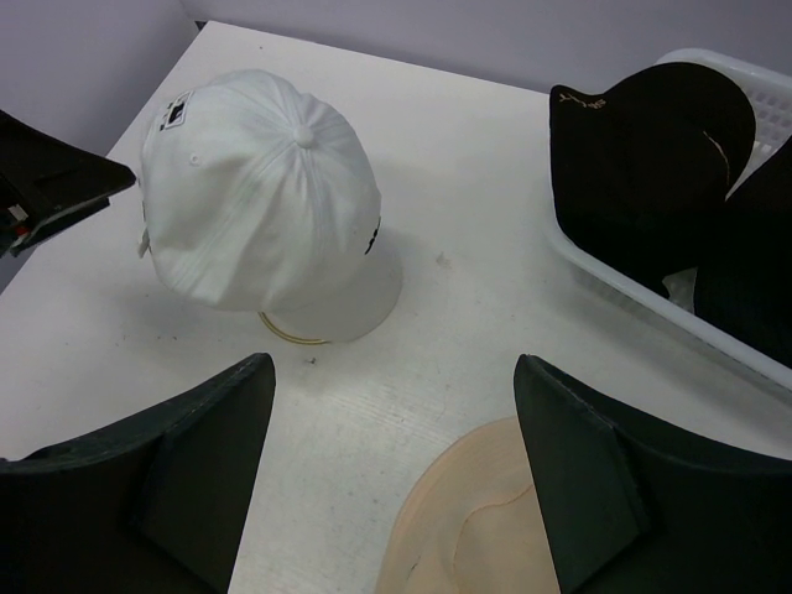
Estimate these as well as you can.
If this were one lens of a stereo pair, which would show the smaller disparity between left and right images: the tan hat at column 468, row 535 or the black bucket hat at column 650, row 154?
the black bucket hat
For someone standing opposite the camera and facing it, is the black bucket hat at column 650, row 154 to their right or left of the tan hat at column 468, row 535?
left
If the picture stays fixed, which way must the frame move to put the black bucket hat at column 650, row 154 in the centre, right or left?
right
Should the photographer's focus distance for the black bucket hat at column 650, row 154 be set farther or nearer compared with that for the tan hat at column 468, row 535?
farther
